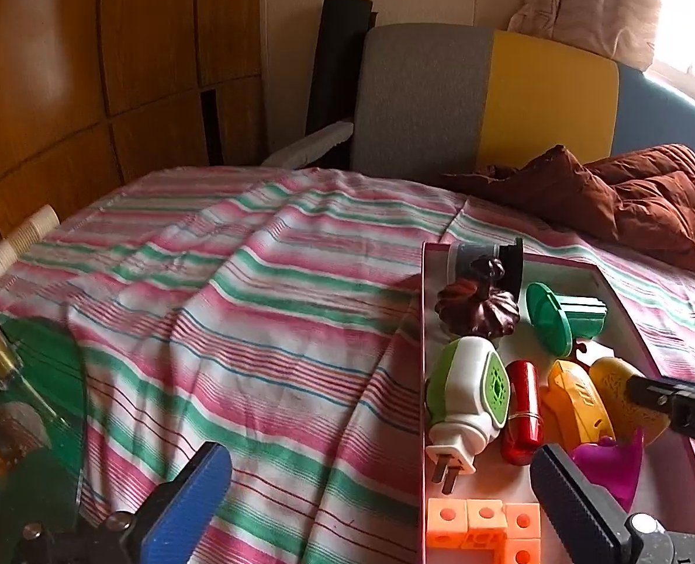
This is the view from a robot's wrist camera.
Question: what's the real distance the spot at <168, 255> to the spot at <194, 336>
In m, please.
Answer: 0.177

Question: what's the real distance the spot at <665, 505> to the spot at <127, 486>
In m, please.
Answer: 0.356

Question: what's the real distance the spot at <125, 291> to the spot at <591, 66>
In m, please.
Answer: 1.178

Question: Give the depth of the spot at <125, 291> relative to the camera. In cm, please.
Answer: 35.2

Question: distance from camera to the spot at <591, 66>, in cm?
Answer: 70.9

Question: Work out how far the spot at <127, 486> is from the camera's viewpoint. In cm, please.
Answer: 16.8

